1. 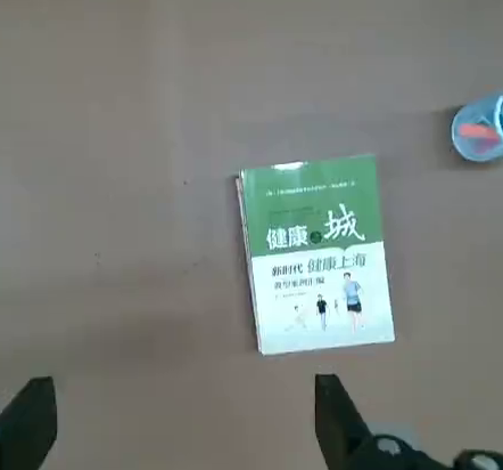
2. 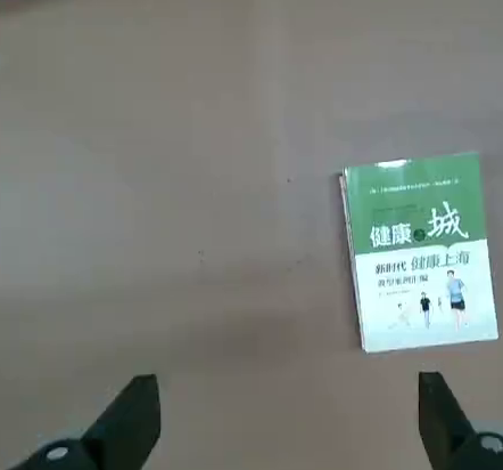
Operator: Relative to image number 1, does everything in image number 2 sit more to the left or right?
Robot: right
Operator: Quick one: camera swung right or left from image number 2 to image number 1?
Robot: right
